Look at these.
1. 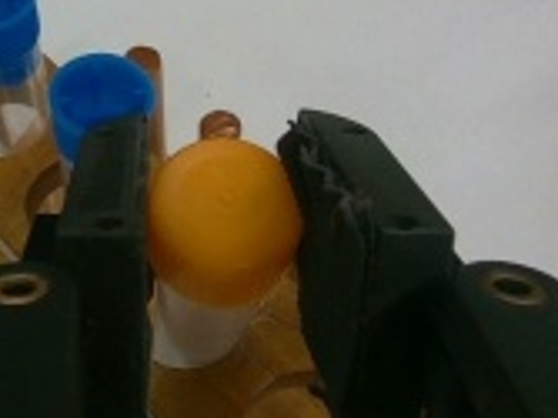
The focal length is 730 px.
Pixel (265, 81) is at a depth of 0.271 meters.
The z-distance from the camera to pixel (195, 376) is 0.125 meters.
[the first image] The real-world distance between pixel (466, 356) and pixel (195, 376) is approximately 0.065 meters.
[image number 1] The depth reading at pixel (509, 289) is 0.077 meters.
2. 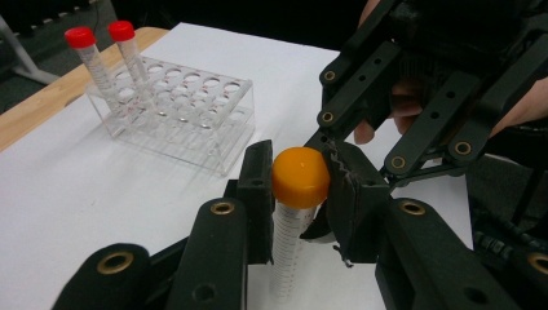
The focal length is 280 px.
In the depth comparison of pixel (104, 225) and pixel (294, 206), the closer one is pixel (294, 206).
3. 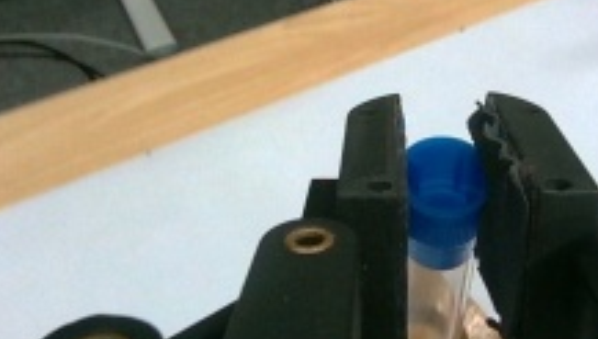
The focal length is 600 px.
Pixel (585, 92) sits 0.318 meters from the camera.
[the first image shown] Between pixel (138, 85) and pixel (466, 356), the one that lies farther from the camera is pixel (138, 85).
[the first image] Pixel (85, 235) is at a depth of 0.072 meters.
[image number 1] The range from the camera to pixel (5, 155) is 0.144 meters.
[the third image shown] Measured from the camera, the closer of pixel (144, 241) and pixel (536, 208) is pixel (536, 208).
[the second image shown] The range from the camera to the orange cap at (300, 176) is 0.087 meters.
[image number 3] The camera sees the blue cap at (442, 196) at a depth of 0.087 meters.
